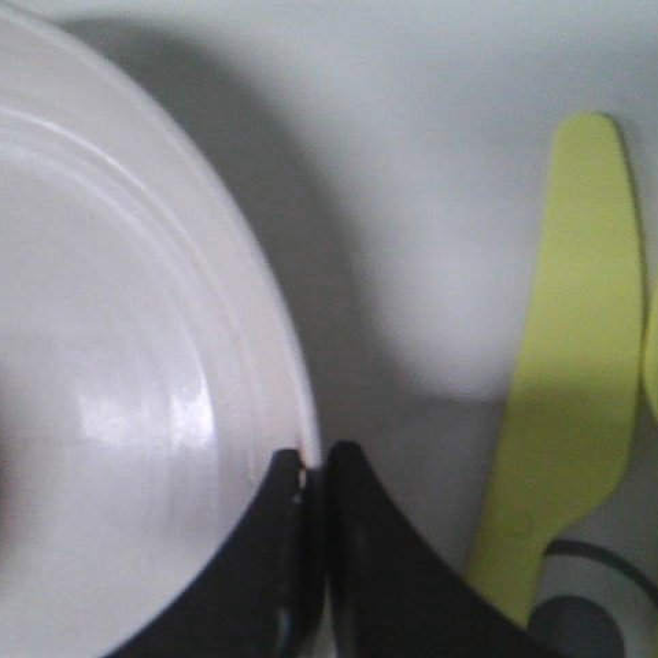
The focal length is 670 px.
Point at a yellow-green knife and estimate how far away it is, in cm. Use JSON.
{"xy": [570, 410], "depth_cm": 12.3}
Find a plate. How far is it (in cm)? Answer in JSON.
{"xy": [89, 359], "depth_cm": 15.1}
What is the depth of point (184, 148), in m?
0.133
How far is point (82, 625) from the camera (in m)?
0.150
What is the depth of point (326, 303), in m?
0.145
